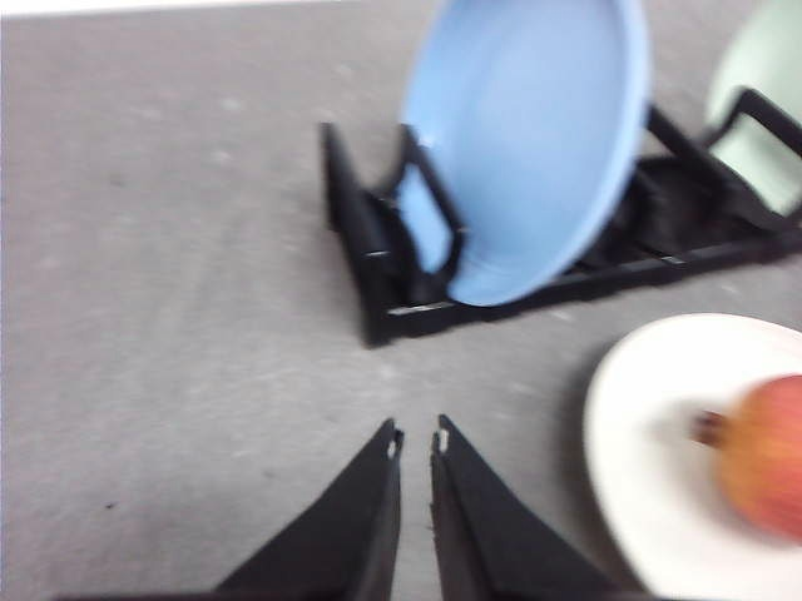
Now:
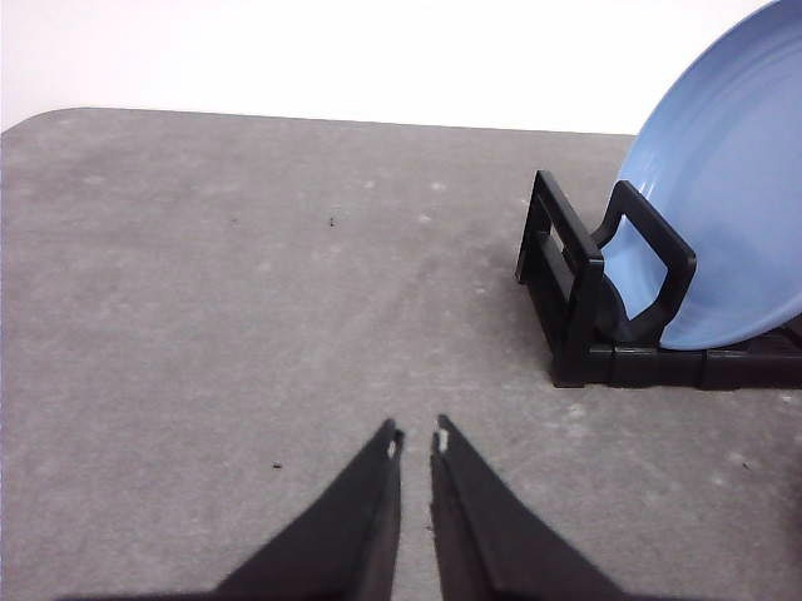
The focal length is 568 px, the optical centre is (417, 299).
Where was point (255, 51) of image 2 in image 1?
out of view
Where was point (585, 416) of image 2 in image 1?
[394, 376]
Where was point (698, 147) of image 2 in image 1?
[477, 77]
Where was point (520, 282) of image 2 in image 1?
[330, 229]
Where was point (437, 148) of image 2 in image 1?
[227, 43]
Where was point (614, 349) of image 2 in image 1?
[412, 309]
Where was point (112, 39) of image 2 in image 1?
out of view
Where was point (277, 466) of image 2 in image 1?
[110, 506]
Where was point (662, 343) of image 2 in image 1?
[452, 298]
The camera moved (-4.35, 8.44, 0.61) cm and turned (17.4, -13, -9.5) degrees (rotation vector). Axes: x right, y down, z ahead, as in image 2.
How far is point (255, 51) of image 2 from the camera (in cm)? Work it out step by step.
In image 1: out of view, so can't triangulate
Depth by eye ~ 65.9 cm
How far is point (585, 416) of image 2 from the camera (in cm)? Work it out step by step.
In image 1: (394, 376)
Lens distortion: small
With the camera's turn undone = (394, 376) rotated by (-17.4, 13, 9.5) degrees = (499, 574)
Parallax in y = 574 - 416 = 158 px
Pixels from centre = 574 - 299 = 275 px
Depth = (focal length * move down - pixels from centre * move ahead) / parallax = (568 * 8.44 - 275 * 0.61) / 158 = (4793.92 - 167.75) / 158 = 4626.17 / 158 = 29.3 cm
